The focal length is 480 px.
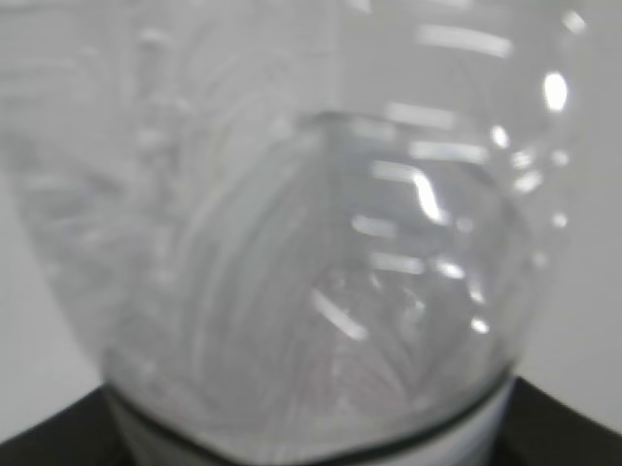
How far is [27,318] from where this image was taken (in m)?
0.26

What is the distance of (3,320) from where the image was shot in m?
0.24

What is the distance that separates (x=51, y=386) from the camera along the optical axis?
0.903ft

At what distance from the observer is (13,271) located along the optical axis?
0.24 metres

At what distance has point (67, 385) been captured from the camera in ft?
0.95

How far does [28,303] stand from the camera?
256 mm
